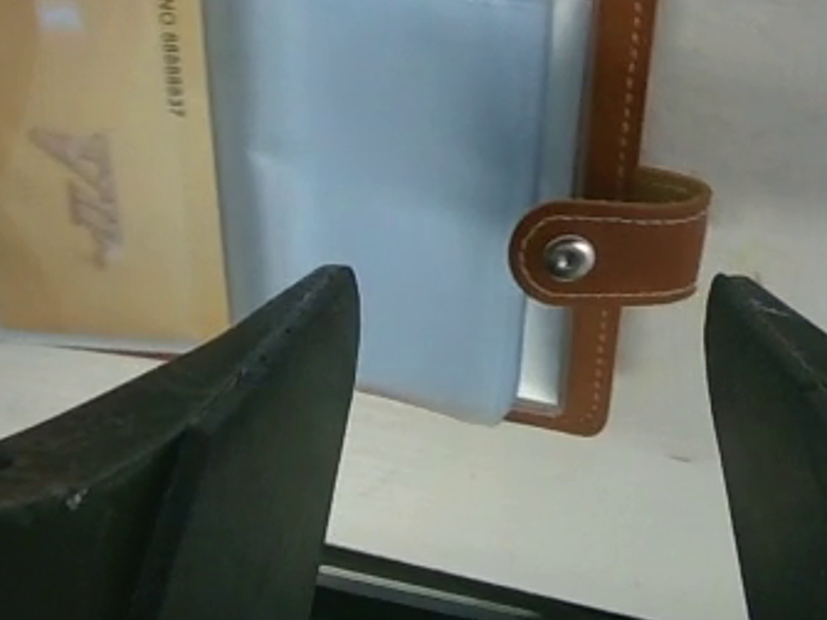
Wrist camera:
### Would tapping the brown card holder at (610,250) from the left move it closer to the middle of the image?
No.

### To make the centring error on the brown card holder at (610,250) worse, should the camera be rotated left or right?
Left.

